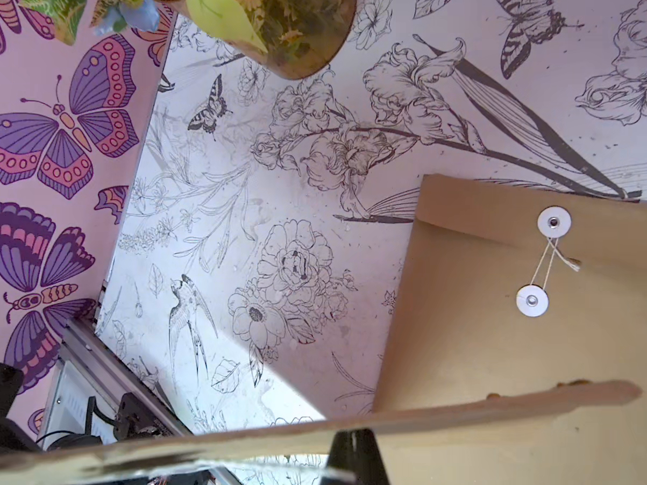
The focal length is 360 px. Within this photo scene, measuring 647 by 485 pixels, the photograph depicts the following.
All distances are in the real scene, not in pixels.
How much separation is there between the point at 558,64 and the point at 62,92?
2.188 feet

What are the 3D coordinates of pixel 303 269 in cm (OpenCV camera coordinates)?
(-2.2, 2.9, 42.9)

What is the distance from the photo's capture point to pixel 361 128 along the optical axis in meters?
0.40

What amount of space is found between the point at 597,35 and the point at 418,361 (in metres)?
0.31

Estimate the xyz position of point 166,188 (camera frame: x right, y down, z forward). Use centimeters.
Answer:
(-23.8, -7.7, 58.0)

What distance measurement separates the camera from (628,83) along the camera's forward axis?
0.882 feet

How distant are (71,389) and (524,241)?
77.0 cm

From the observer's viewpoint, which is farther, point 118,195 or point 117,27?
point 118,195

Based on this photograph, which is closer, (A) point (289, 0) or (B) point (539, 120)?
(B) point (539, 120)

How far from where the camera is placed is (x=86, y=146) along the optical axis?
63.7cm

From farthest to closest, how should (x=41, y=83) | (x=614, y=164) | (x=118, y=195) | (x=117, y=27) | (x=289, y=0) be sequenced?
(x=118, y=195)
(x=41, y=83)
(x=289, y=0)
(x=117, y=27)
(x=614, y=164)

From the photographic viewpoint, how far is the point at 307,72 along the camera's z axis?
17.12 inches

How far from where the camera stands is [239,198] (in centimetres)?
49.4

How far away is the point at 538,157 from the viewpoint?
0.987 ft

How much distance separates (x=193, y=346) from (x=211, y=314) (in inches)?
2.15

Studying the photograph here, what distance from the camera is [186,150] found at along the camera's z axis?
0.56m

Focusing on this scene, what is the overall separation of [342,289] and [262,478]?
240 millimetres

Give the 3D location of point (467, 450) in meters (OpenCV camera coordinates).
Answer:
(0.130, 0.174, 0.314)

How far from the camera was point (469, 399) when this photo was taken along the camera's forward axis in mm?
316

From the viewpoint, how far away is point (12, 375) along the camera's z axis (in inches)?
8.60

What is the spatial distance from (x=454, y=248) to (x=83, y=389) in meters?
0.67

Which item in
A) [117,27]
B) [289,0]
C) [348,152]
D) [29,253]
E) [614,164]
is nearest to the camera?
[614,164]

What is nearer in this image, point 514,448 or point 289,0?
point 514,448
